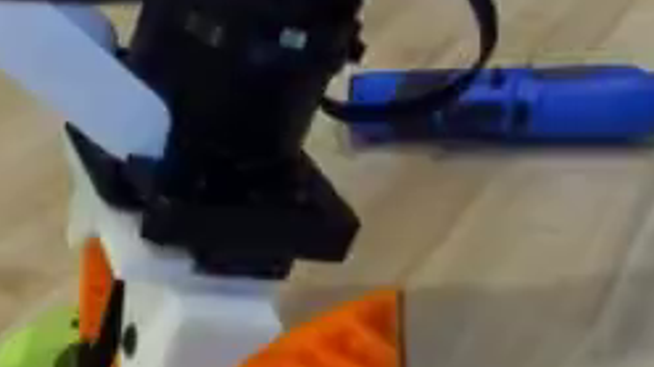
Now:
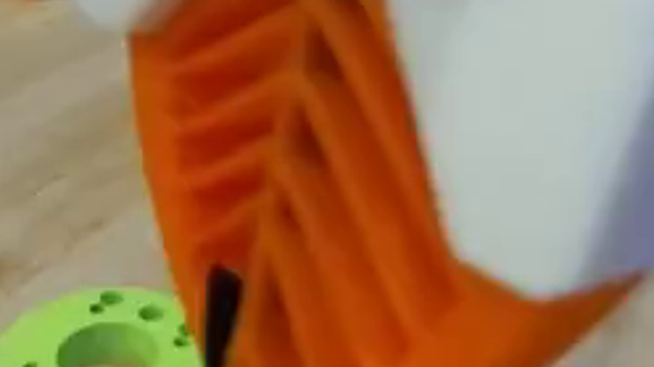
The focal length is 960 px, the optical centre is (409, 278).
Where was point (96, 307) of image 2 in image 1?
hidden
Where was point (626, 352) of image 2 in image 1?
[640, 354]
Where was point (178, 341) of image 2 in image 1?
hidden
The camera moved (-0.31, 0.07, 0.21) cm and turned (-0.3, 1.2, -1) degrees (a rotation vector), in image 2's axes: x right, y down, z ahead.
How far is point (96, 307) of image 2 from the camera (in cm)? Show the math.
In image 1: hidden, so can't triangulate
Estimated depth ≈ 39.3 cm
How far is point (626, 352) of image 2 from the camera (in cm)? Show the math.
In image 1: (640, 354)
Lens distortion: small
With the camera's turn undone = (640, 354) rotated by (0.3, -1.2, 1) degrees = (617, 352)
Parallax in x = 617 - 626 = -9 px, too small to triangulate
Estimated depth ≈ 43.8 cm
